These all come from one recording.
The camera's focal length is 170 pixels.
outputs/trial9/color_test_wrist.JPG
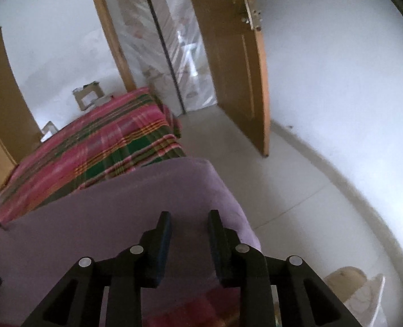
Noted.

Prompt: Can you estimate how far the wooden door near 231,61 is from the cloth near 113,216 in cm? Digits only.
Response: 121

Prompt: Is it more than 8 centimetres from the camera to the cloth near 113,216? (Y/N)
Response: Y

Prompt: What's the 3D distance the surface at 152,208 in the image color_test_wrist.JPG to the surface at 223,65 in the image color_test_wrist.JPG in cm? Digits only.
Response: 138

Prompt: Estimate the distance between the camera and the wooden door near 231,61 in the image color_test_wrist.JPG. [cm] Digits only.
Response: 104

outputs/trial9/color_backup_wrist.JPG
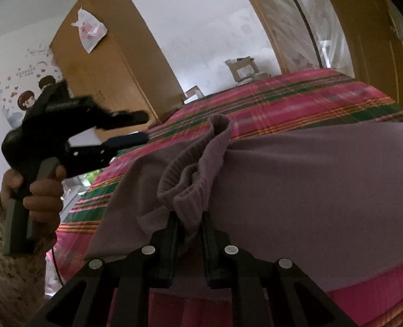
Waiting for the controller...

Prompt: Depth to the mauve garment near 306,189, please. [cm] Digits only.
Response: 13

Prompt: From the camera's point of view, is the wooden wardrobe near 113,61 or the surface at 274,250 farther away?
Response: wooden wardrobe near 113,61

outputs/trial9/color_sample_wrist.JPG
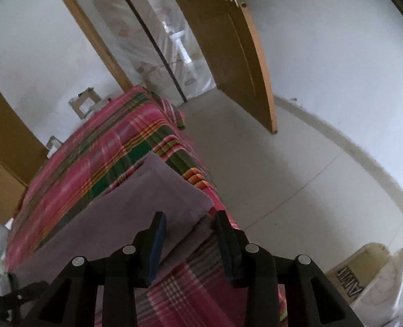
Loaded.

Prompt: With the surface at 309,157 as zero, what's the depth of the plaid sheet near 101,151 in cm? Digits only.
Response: -59

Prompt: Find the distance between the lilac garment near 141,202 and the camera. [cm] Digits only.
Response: 16

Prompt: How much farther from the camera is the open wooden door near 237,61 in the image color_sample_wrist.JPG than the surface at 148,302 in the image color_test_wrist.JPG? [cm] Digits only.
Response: 91

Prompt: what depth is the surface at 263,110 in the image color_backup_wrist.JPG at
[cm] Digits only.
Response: 34

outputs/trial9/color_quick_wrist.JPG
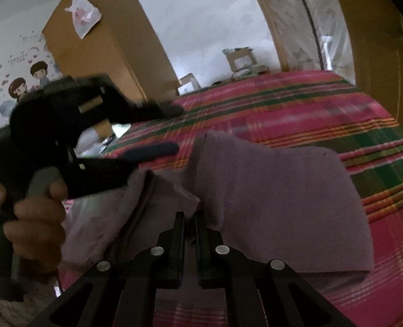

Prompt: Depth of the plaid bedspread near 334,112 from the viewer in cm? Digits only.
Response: 25

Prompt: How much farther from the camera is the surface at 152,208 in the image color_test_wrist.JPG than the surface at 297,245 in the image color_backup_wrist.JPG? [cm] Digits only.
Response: 4

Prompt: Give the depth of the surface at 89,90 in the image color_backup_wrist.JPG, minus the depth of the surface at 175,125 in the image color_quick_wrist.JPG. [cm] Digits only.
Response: 80

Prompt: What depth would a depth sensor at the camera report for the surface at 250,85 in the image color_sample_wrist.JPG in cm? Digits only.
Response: 104

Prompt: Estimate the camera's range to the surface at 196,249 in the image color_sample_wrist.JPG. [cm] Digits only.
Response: 12

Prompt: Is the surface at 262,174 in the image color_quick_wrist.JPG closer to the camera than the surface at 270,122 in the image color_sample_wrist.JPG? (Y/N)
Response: Y

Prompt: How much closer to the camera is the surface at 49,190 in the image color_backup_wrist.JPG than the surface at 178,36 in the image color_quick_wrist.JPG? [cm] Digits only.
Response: 113

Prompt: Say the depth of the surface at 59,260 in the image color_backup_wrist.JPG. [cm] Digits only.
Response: 21

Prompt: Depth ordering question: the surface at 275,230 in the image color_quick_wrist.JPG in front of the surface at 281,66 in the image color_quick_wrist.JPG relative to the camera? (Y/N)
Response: Y

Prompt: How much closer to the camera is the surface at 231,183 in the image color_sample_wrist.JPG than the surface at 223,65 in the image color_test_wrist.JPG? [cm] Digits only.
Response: 22

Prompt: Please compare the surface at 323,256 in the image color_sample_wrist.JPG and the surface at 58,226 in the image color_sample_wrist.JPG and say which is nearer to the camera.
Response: surface at 58,226 in the image color_sample_wrist.JPG

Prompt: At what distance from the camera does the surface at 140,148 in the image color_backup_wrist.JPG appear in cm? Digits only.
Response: 49

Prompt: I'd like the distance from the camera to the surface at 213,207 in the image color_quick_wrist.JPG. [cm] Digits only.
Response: 14

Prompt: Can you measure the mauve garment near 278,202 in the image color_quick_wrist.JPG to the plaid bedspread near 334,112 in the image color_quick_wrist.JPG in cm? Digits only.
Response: 24

